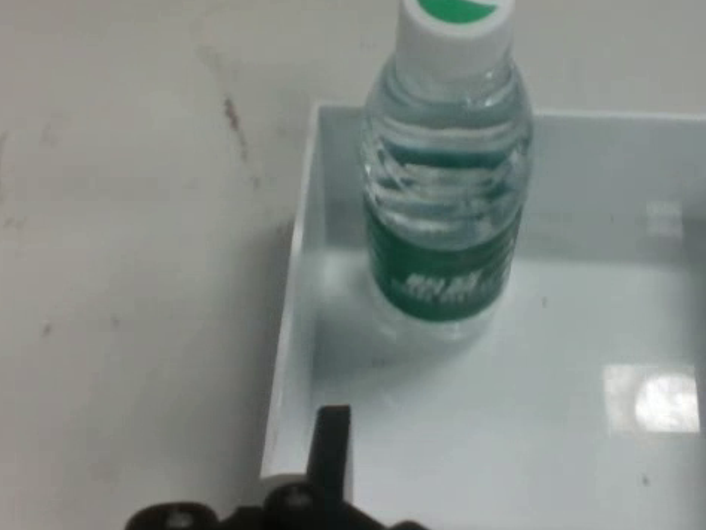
I want the depth gap: how far behind the surface at column 486, row 87 is the surface at column 539, row 179?
Relative to the surface at column 486, row 87, the surface at column 539, row 179 is further back by 14.7 cm.
I want the depth gap: how far behind the surface at column 480, row 243 is the surface at column 563, row 338?
Relative to the surface at column 480, row 243, the surface at column 563, row 338 is further back by 7.7 cm.
I want the depth gap: how far behind the surface at column 459, row 462 is the surface at column 247, row 177?
Relative to the surface at column 459, row 462, the surface at column 247, row 177 is further back by 7.5 cm.
